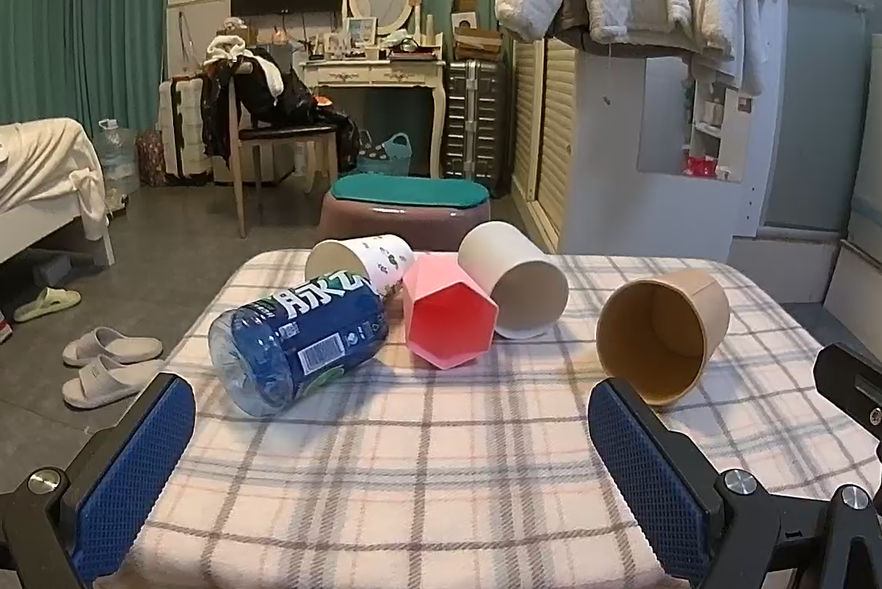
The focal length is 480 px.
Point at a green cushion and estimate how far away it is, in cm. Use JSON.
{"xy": [414, 191], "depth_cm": 93.9}
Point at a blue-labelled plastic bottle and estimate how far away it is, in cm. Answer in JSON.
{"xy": [280, 347], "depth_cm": 27.2}
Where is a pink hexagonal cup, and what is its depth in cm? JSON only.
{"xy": [449, 315], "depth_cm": 33.2}
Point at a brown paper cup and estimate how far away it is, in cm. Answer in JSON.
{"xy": [658, 333], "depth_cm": 34.8}
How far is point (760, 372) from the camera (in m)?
0.30
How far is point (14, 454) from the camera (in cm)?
75.3
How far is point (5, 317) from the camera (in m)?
1.23
